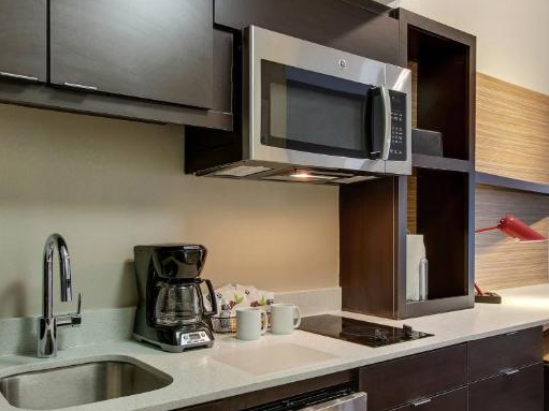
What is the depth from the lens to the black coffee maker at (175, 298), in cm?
163.5
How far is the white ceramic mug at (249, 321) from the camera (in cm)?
177.1
